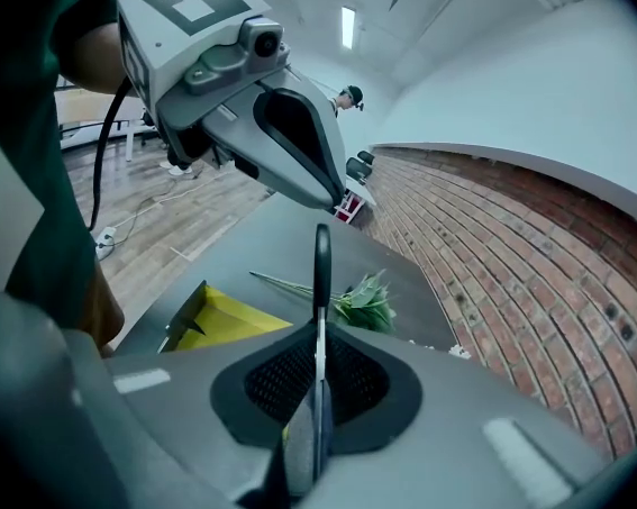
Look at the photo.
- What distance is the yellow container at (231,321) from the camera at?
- About 225 mm.
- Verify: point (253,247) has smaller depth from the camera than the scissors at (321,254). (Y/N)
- N
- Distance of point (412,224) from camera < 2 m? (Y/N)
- Y
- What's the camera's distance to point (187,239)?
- The camera is 1118 mm from point (187,239).
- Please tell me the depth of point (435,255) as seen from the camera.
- 776 mm.
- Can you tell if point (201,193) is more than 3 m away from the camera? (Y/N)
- N
